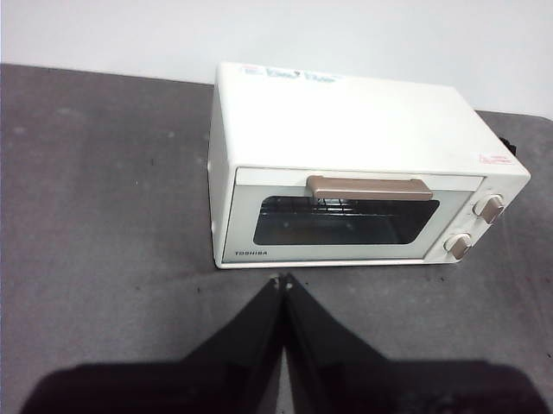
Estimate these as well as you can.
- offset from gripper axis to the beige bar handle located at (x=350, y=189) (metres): right by 0.066, down by 0.048
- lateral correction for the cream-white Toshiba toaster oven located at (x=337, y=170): right
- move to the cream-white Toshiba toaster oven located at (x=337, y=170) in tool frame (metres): right by 0.054, down by 0.033, forward by 0.282
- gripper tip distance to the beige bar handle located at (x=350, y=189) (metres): 0.277
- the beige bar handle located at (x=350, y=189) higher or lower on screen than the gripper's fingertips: higher
